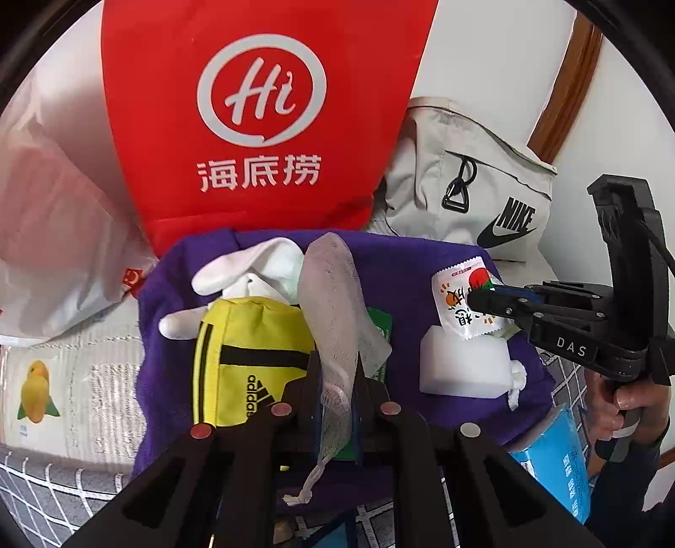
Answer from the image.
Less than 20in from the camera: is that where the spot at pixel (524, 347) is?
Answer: Yes
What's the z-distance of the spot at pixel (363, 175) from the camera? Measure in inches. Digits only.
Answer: 8.2
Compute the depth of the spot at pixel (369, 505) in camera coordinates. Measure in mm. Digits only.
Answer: 136
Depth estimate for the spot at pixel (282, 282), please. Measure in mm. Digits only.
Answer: 196
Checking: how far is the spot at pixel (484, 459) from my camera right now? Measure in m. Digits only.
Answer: 0.051
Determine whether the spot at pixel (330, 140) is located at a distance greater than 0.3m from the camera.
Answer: No
